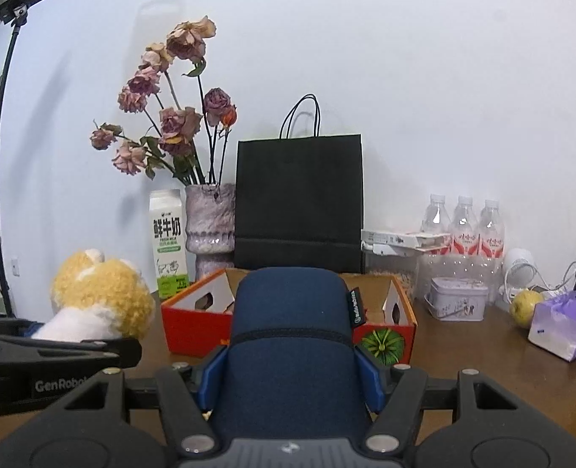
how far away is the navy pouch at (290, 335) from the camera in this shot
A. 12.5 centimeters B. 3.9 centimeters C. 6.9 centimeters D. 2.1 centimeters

A. 12.5 centimeters

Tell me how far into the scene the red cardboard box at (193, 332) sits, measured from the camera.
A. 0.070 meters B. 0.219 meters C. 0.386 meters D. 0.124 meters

C. 0.386 meters

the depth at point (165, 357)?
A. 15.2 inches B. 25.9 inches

A. 15.2 inches

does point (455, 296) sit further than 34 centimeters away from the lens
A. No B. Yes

B. Yes

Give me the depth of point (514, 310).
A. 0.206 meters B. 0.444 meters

B. 0.444 meters

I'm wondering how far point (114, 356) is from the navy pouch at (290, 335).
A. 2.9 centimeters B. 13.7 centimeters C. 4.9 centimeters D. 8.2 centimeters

D. 8.2 centimeters

